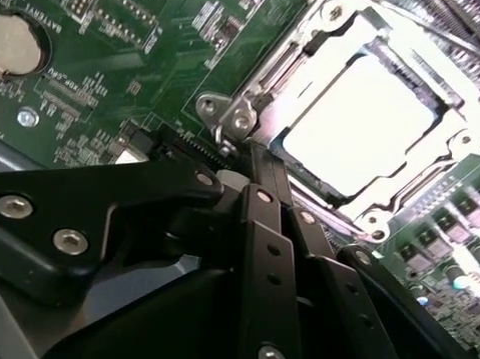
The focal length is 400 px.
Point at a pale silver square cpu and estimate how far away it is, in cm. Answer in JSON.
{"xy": [364, 126], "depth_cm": 14.4}
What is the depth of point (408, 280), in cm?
19.2
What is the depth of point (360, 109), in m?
0.141
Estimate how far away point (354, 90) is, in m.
0.137
